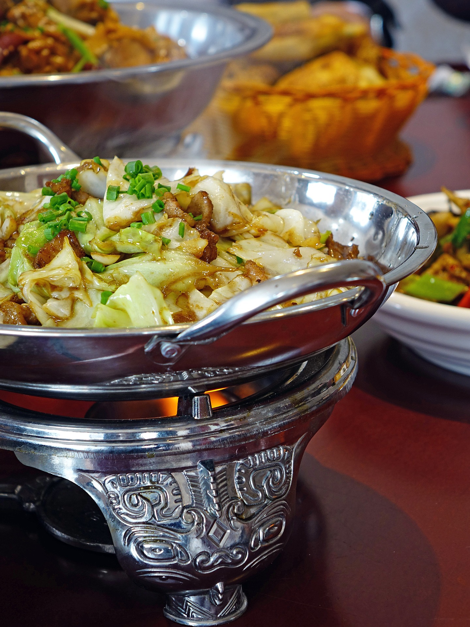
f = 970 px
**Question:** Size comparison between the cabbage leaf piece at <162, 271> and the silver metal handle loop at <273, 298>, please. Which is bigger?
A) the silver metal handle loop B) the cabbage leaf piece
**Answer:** A) the silver metal handle loop

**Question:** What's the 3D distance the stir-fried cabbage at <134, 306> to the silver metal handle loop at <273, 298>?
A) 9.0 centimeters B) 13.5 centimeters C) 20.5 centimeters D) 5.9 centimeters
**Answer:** A) 9.0 centimeters

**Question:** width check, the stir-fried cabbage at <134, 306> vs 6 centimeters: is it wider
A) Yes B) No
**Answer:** B) No

